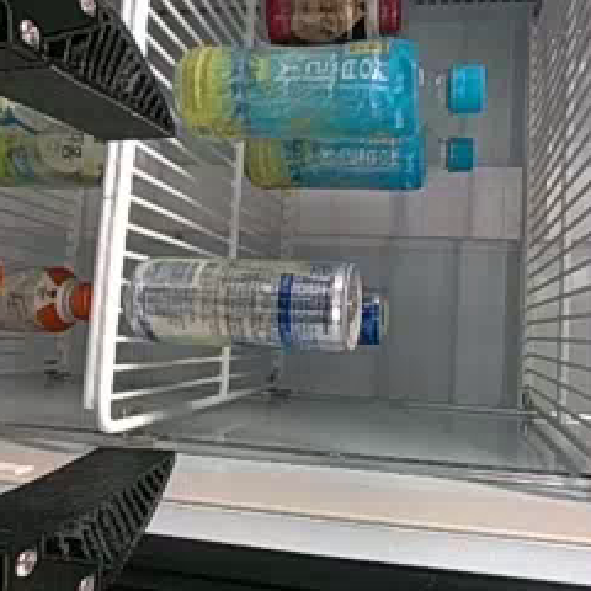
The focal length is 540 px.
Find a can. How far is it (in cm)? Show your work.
Position in the image: (215, 301)
Endpoints: (124, 298), (360, 308)
Span in the image = sqrt((360 - 124)^2 + (308 - 298)^2) = 236 px
Real span: about 14.2 cm
Depth = focal length * real span / span in the image = 540 * 14.2 / 236 = 32.5 cm
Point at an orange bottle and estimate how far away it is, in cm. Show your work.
Position in the image: (43, 301)
Endpoints: (25, 272), (25, 331)
Span in the image = 331 - 272 = 59 px
Real span: about 5.6 cm
Depth = focal length * real span / span in the image = 540 * 5.6 / 59 = 51.3 cm
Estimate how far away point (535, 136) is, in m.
0.582
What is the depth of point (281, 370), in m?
0.624
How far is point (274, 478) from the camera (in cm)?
27.1
